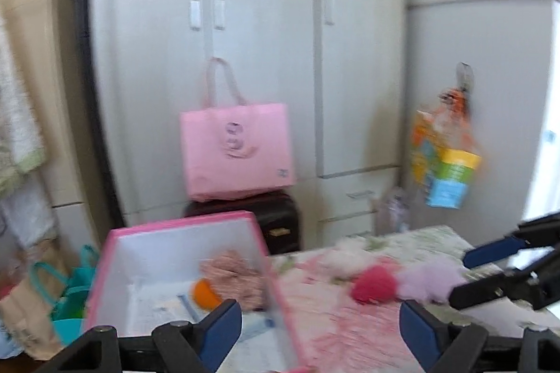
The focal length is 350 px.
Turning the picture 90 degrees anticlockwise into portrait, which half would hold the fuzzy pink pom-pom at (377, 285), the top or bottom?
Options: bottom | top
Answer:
top
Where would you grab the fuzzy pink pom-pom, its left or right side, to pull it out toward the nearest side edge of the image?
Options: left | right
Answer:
right
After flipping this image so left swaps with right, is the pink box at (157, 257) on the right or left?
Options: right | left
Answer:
right
